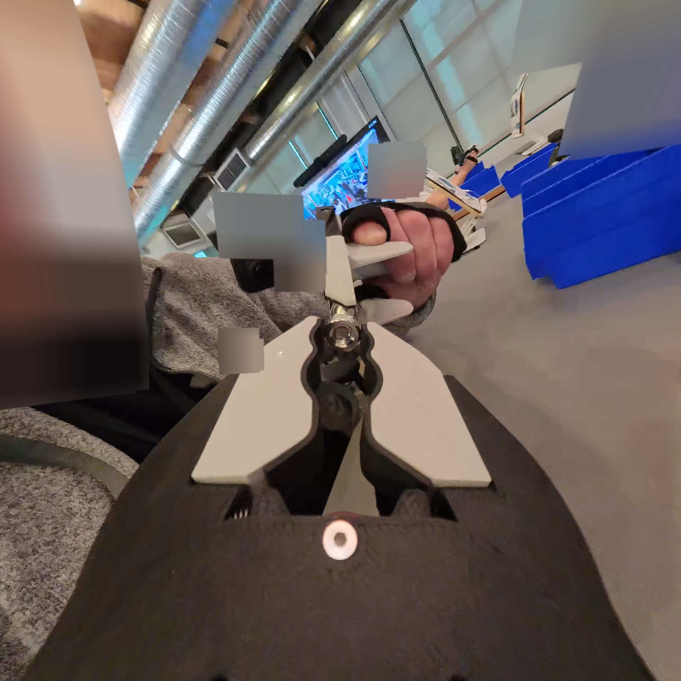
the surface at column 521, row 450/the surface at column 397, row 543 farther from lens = surface at column 521, row 450
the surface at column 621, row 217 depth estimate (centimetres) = 27.8
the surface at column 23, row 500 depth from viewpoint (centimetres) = 19.8
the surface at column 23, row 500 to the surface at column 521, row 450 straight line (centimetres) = 30.5
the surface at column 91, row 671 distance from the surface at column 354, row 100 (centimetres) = 537.6
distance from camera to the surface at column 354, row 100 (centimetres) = 411.1
